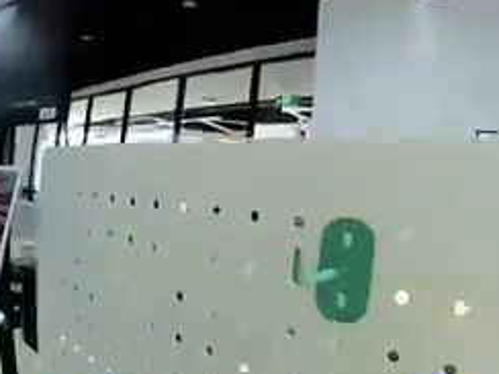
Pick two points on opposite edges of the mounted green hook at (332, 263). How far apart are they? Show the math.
True size ≈ 4.3 cm
Edge pixels: (332, 223), (332, 321)
Size in pixels = 321 - 223 = 98 px
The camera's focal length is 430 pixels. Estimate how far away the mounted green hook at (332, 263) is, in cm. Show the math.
Depth = focal length * true size / size in pixels = 430 * 4.3 / 98 = 18.9 cm
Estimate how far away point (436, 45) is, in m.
2.53
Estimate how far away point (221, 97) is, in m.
4.13
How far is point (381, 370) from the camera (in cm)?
16.6
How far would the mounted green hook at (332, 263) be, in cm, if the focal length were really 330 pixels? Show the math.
Depth = focal length * true size / size in pixels = 330 * 4.3 / 98 = 14.5 cm
